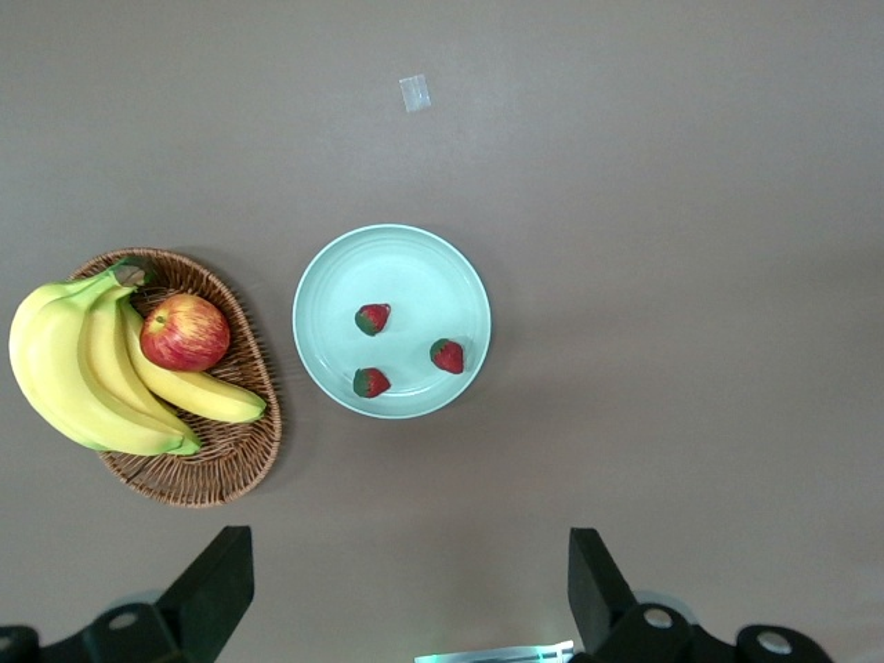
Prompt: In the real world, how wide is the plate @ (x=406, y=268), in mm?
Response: approximately 198 mm

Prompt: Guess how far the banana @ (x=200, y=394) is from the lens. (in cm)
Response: approximately 52.8 cm

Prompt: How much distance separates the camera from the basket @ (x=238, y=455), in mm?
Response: approximately 581 mm

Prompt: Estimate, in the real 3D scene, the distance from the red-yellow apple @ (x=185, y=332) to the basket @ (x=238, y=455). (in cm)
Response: approximately 16.4 cm

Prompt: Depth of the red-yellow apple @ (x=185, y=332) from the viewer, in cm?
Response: approximately 48.6 cm

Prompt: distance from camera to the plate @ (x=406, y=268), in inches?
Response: approximately 21.3 in

